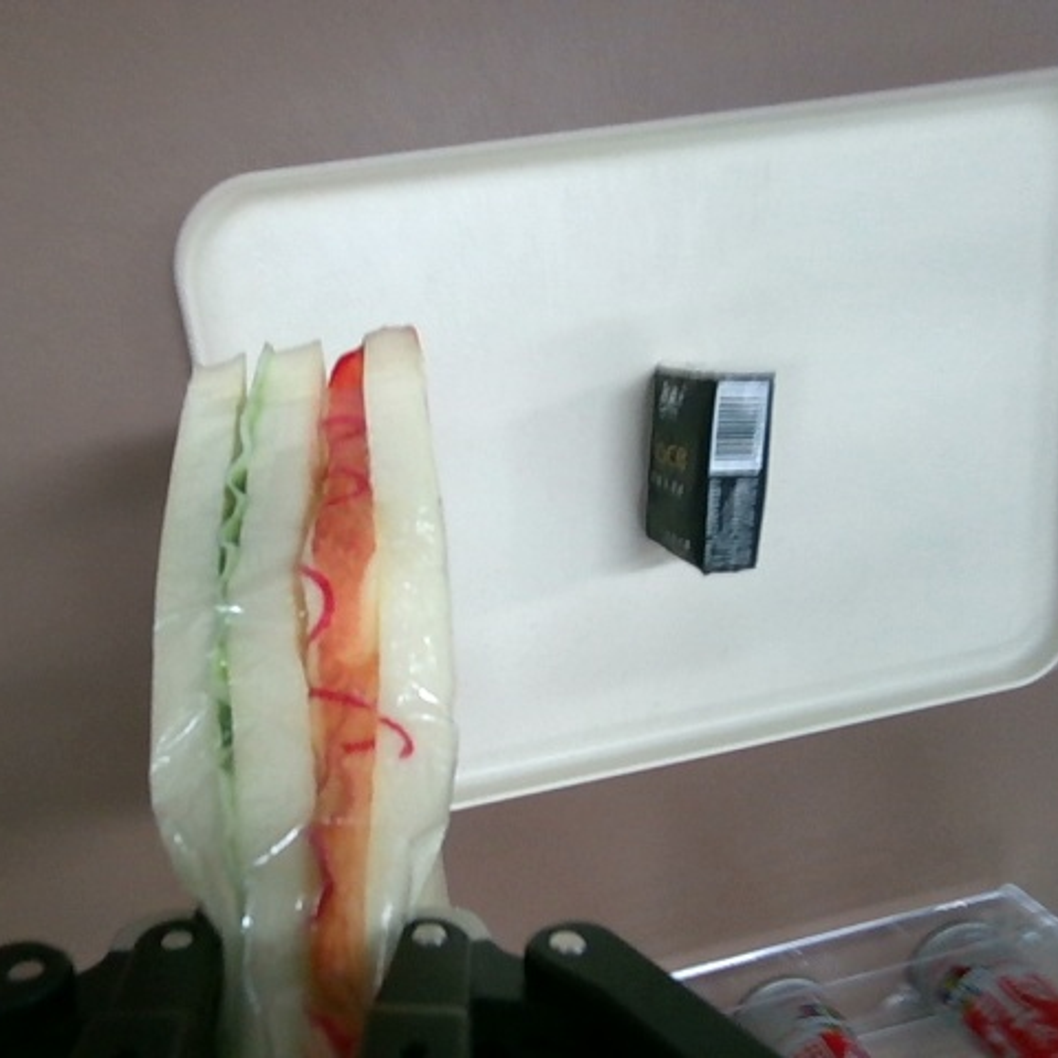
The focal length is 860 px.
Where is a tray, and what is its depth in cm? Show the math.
Position in the image: (946, 243)
Opposite edges: (639, 125), (720, 753)
Span in the image = √((720 − 639)² + (753 − 125)²) = 633 px
True span ≈ 27.4 cm
Distance from the camera = focal length × true span ÷ span in the image = 860 × 27.4 ÷ 633 = 37.2 cm
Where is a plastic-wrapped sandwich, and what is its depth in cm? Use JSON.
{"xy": [303, 662], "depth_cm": 12.5}
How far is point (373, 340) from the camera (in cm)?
16.4
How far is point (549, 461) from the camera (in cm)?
35.4
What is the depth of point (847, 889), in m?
0.43
